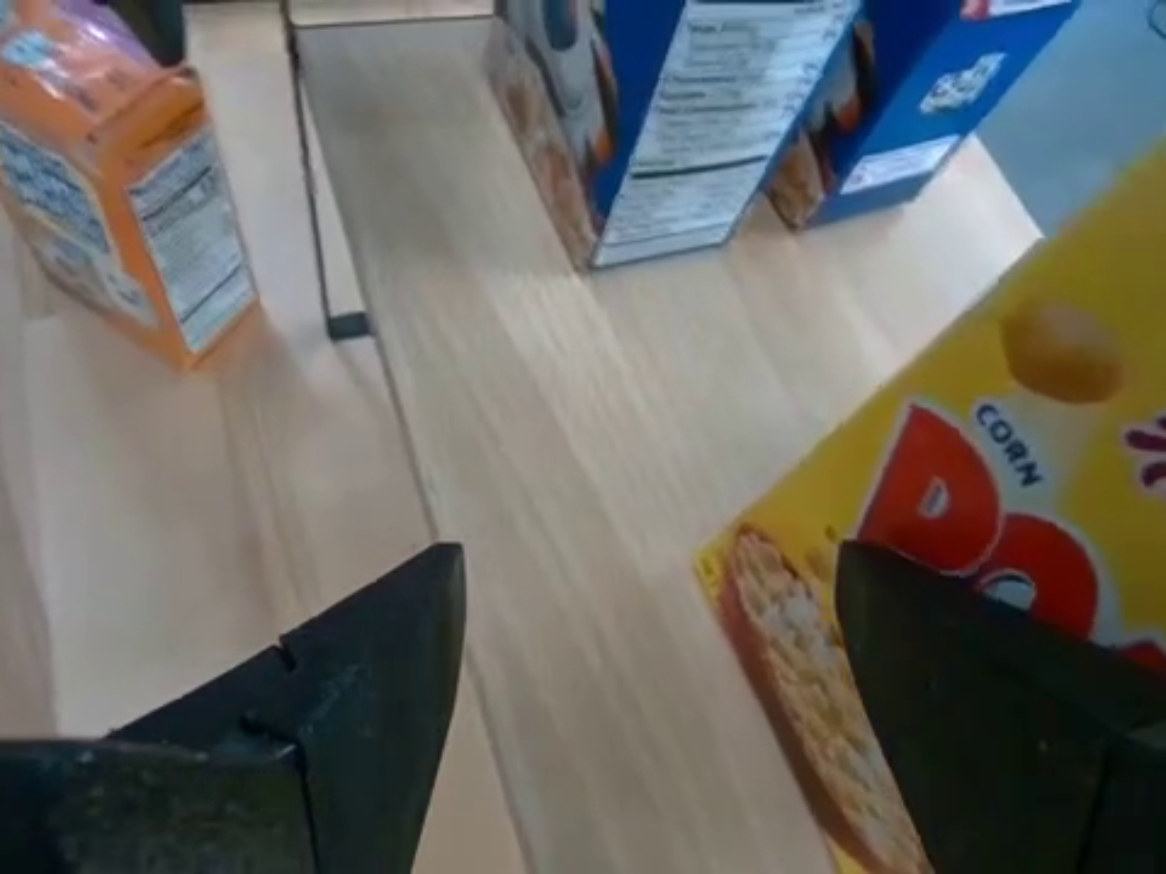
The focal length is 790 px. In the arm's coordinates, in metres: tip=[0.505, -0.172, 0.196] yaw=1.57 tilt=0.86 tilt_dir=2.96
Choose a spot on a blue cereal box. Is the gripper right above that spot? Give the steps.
Blue cereal box: pixel (654, 88)
Spot straight below the gripper: (586, 653)
Gap right in the picture ~ -0.001 m
Gap up in the picture ~ 0.086 m
Picture right, in the arm's axes = (cos(yaw), sin(yaw)) = (cos(1.57), sin(1.57)) = (0.001, 1.000)
Picture up, in the arm's axes = (-sin(yaw), cos(yaw)) = (-1.000, 0.001)
Move = gap right * picture right + gap up * picture up = -0.001 * (0.001, 1.000) + 0.086 * (-1.000, 0.001) = (-0.086, -0.001) m
Target = tip + move = (0.505, -0.172) + (-0.086, -0.001) = (0.419, -0.173) m
Length of the move = sqrt((-0.086)**2 + (-0.001)**2) = 0.086 m
Lined up (within 0.02 m)? 0.086 >= 0.02, so no
